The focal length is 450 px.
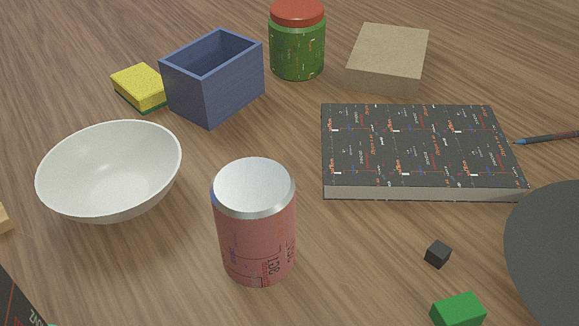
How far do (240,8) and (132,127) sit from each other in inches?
17.07

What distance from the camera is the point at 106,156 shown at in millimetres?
554

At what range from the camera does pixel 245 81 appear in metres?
0.63

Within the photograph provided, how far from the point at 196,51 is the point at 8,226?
1.044 feet

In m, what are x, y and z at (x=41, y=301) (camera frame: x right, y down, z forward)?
(-0.235, 0.131, 0.431)

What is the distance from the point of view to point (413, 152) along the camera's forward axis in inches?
21.27

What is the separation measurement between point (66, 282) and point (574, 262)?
50.2 cm

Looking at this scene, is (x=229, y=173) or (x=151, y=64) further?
(x=151, y=64)

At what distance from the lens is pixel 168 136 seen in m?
0.53

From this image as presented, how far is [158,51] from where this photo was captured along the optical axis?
771mm

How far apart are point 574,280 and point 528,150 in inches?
7.66

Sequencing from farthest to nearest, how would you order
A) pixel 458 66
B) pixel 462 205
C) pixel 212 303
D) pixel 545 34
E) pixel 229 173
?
pixel 545 34 → pixel 458 66 → pixel 462 205 → pixel 212 303 → pixel 229 173

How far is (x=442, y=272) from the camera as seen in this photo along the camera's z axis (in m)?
0.45

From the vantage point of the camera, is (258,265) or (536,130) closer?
(258,265)

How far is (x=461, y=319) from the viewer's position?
389mm

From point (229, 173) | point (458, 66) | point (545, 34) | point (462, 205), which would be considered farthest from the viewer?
point (545, 34)

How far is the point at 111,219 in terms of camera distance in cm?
45.2

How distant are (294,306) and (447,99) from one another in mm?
397

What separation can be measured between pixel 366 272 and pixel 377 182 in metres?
0.11

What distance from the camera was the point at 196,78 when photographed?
22.09 inches

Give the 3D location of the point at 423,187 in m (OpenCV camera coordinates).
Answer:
(0.149, 0.027, 0.503)

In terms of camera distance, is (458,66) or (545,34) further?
(545,34)

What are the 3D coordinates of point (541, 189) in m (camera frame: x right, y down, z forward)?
(0.279, 0.030, 0.501)
